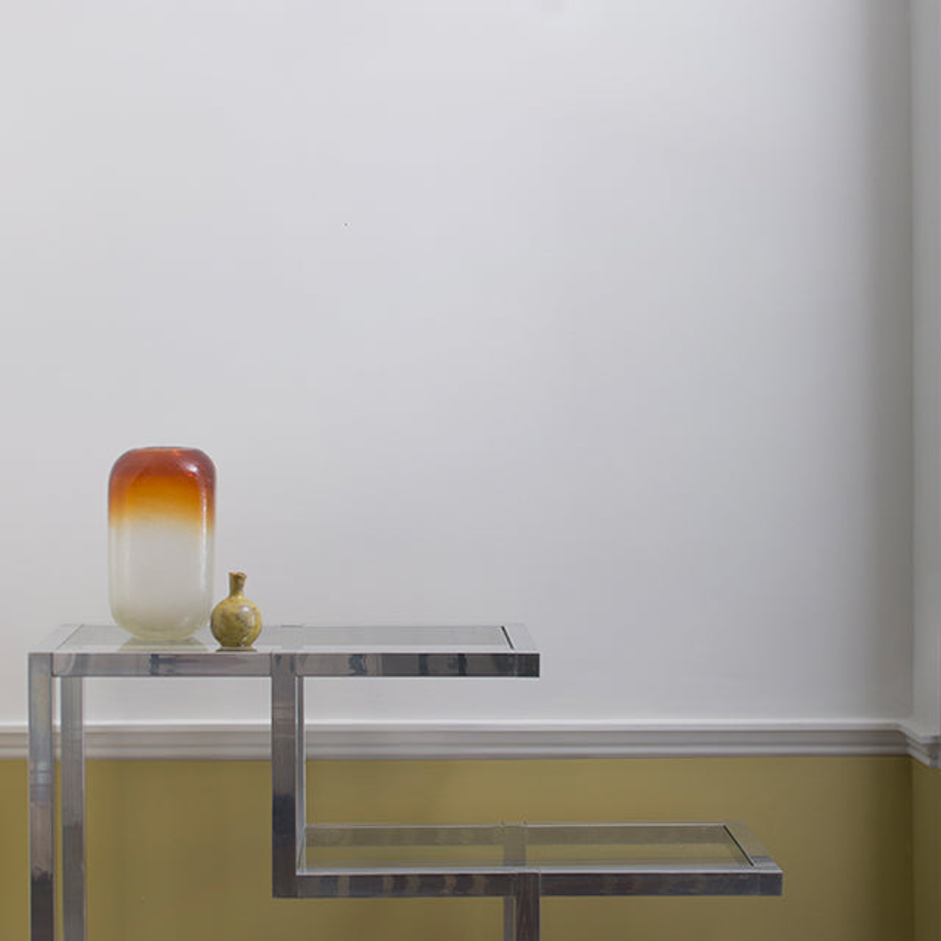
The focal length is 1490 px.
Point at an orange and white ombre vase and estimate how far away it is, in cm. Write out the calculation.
Pixel: (162, 541)
Endpoints: (159, 640), (163, 447)
Size in the image = sqrt((163 - 159)^2 + (640 - 447)^2) = 193 px
Real size: about 30.1 cm
Distance = focal length * real size / size in the image = 1490 * 30.1 / 193 = 232.4 cm
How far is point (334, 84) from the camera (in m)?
2.678
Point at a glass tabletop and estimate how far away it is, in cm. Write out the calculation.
Pixel: (302, 650)
Endpoints: (37, 650), (535, 650)
Size in the image = 535 - 37 = 498 px
Real size: about 76.4 cm
Distance = focal length * real size / size in the image = 1490 * 76.4 / 498 = 228.6 cm
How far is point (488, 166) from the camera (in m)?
2.686
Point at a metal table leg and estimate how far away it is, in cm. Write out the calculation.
Pixel: (285, 774)
Endpoints: (285, 656), (285, 897)
Size in the image = 897 - 656 = 241 px
Real size: about 36.8 cm
Distance = focal length * real size / size in the image = 1490 * 36.8 / 241 = 227.5 cm
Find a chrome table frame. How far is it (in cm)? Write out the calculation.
Pixel: (288, 778)
Endpoints: (30, 719), (777, 866)
Size in the image = sqrt((777 - 30)^2 + (866 - 719)^2) = 761 px
Real size: about 118.0 cm
Distance = focal length * real size / size in the image = 1490 * 118.0 / 761 = 231.0 cm
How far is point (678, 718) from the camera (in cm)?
268.2
